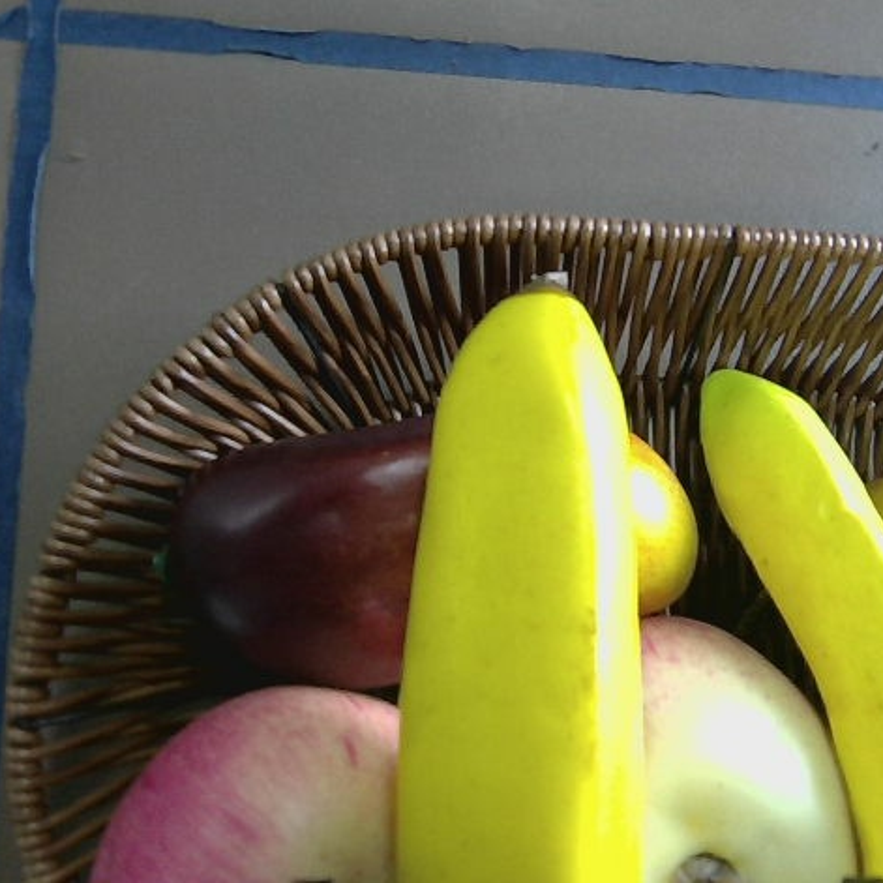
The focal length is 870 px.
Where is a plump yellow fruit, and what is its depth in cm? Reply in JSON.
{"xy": [520, 778], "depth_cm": 13.7}
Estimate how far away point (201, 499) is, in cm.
18.8
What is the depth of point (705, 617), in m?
0.238
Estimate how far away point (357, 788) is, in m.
0.161
